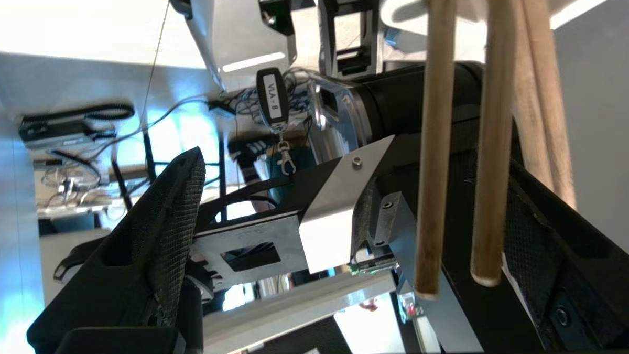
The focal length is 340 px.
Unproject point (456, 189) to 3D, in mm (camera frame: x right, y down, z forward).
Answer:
(126, 11, 302)

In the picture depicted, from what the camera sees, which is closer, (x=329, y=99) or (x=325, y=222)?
(x=325, y=222)

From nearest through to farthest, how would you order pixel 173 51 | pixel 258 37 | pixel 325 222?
pixel 325 222 < pixel 258 37 < pixel 173 51

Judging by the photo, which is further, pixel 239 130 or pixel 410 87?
pixel 239 130

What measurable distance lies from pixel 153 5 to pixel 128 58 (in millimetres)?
227

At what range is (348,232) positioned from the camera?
13.11 inches

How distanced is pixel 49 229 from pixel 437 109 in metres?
2.78

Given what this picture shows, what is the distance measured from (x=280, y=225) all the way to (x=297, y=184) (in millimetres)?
41

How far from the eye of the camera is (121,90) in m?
1.10

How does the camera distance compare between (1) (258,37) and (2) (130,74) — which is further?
(2) (130,74)

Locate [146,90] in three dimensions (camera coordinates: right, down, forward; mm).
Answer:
(-568, -292, 1138)

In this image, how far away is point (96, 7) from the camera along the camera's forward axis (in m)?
0.76

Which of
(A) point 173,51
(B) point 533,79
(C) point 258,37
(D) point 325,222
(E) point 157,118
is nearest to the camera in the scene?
(B) point 533,79

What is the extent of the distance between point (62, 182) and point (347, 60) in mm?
1689

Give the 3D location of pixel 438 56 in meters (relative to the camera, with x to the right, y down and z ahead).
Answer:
(0.031, -0.030, 0.084)

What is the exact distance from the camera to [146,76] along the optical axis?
3.476 ft

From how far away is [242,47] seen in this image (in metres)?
0.63

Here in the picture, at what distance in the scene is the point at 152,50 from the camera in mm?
952

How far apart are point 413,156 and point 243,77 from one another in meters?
0.51

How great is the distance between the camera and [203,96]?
126.8 centimetres

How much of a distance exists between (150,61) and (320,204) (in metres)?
0.92

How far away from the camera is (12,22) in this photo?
2.457 ft

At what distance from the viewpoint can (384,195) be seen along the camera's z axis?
1.015 ft
